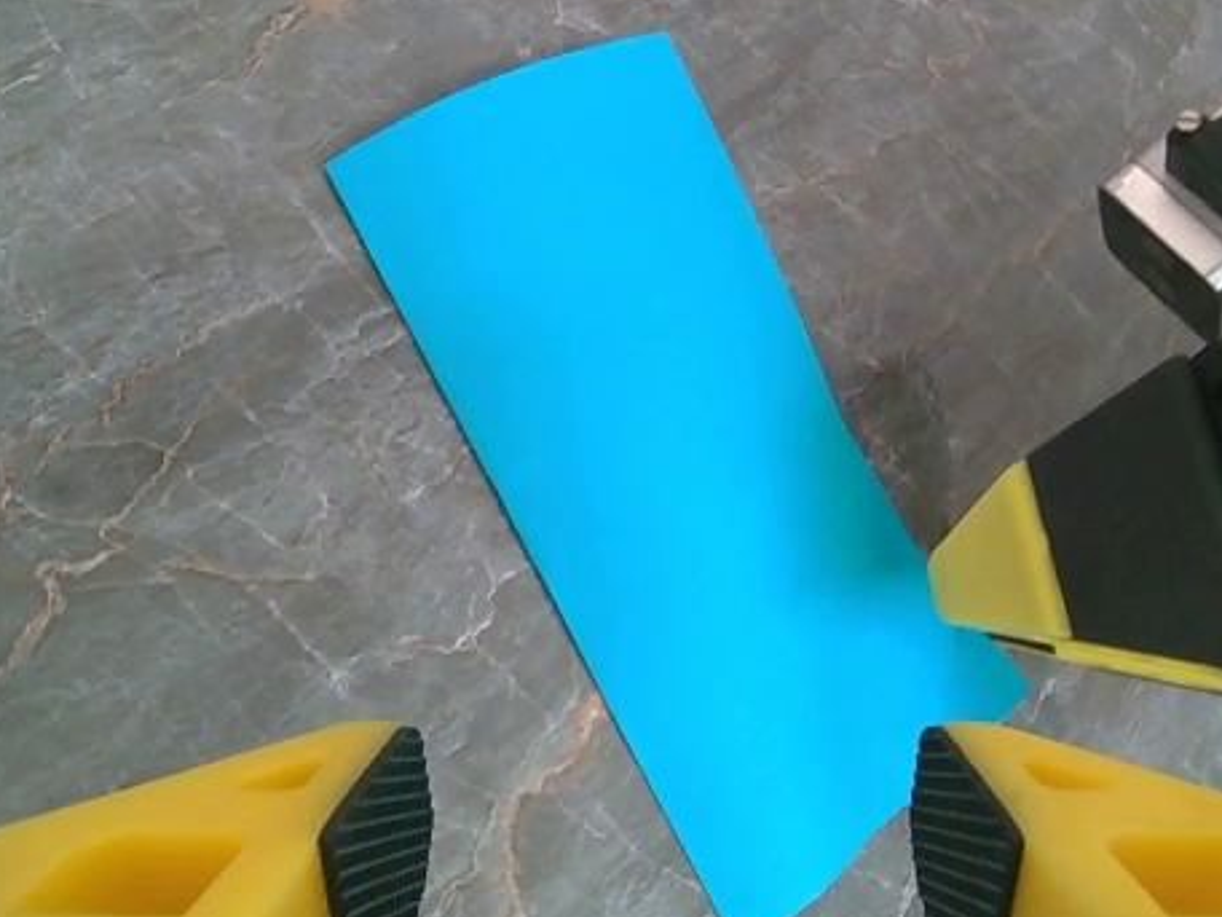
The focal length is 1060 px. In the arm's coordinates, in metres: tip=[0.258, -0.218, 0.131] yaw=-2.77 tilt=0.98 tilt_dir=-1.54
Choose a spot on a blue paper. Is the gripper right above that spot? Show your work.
Blue paper: at (566, 242)
Spot straight below the gripper: (384, 830)
Error right in the image ≈ 0.028 m
Error up in the image ≈ 0.133 m
Image right, in the arm's axes = (cos(yaw), sin(yaw)) = (cos(-2.77), sin(-2.77)) = (-0.932, -0.363)
Image up, in the arm's axes = (-sin(yaw), cos(yaw)) = (0.363, -0.932)
Move = error right × image right + error up × image up = 0.028 × (-0.932, -0.363) + 0.133 × (0.363, -0.932) = (0.022, -0.134) m
Goal = tip + move = (0.258, -0.218) + (0.022, -0.134) = (0.280, -0.352) m
Distance to move = √(0.022² + (-0.134)²) = 0.136 m
Lined up (within 0.02 m)? 0.136 ≥ 0.02, so no
